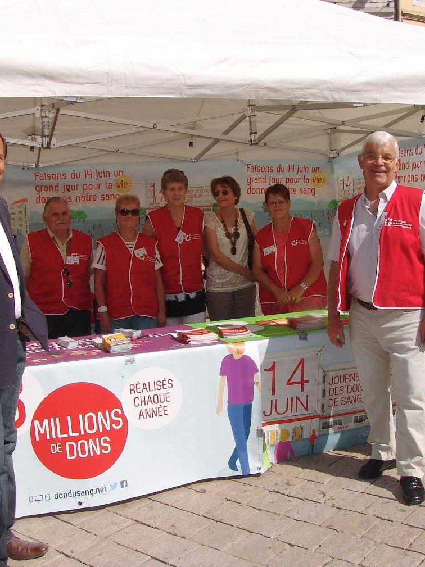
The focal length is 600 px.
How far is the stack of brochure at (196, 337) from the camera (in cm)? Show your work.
Endpoints: (176, 339), (216, 334)
Physical size: about 21.8 cm
Size in the image = sqrt((216 - 176)^2 + (339 - 334)^2) = 40 px
Depth = focal length * physical size / size in the image = 600 * 21.8 / 40 = 327.0 cm
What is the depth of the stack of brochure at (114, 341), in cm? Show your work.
Endpoints: (101, 344), (131, 344)
Physical size: about 15.6 cm
Size in the image = 131 - 101 = 30 px
Depth = focal length * physical size / size in the image = 600 * 15.6 / 30 = 312.0 cm
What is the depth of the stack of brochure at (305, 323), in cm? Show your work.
Endpoints: (288, 325), (327, 320)
Physical size: about 22.6 cm
Size in the image = sqrt((327 - 288)^2 + (325 - 320)^2) = 39 px
Depth = focal length * physical size / size in the image = 600 * 22.6 / 39 = 347.7 cm
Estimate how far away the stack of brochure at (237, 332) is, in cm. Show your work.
Endpoints: (218, 333), (251, 331)
Physical size: about 18.5 cm
Size in the image = sqrt((251 - 218)^2 + (333 - 331)^2) = 33 px
Depth = focal length * physical size / size in the image = 600 * 18.5 / 33 = 336.4 cm
